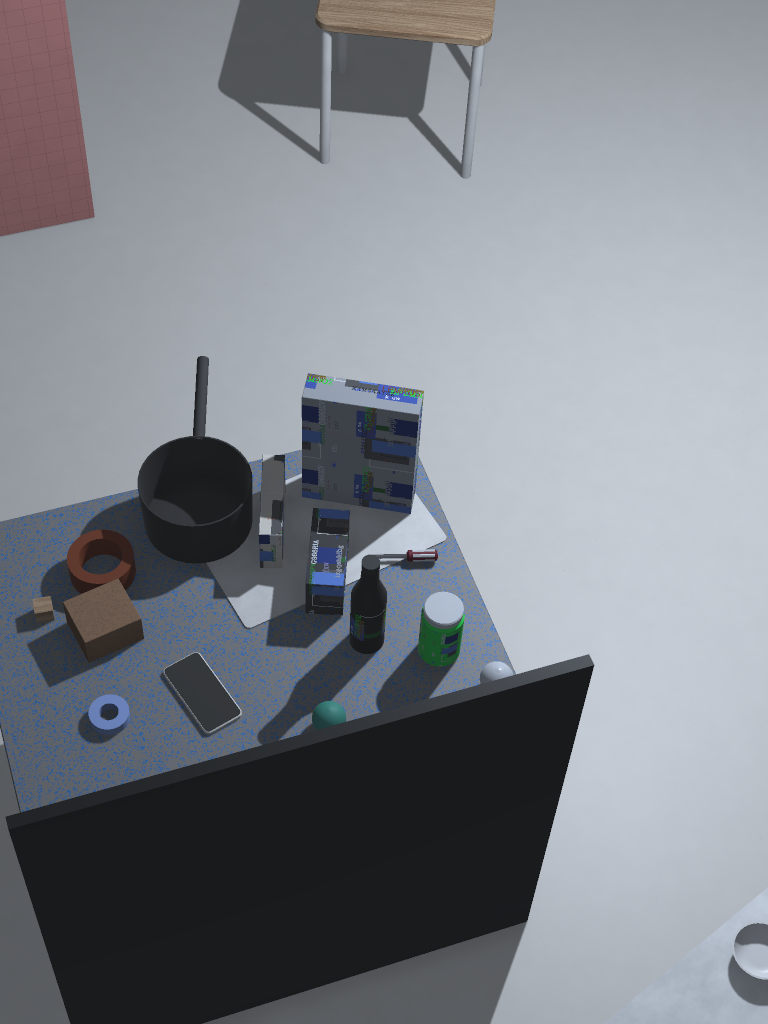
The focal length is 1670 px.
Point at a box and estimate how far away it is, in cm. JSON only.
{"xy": [327, 561], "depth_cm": 285.6}
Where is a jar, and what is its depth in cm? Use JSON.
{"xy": [441, 629], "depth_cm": 275.6}
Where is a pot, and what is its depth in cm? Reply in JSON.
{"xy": [196, 491], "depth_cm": 304.5}
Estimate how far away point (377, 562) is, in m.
2.691
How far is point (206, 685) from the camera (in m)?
2.800
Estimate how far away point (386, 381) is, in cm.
403.6
